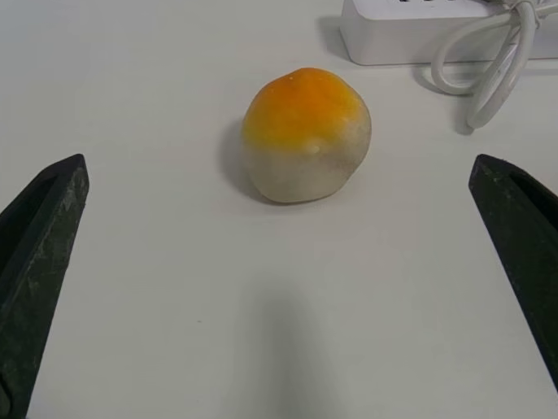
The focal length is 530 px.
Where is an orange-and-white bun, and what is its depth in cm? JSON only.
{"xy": [306, 134], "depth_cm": 21.2}
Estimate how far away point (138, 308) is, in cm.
19.9
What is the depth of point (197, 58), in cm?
32.0
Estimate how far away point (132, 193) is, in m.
0.242
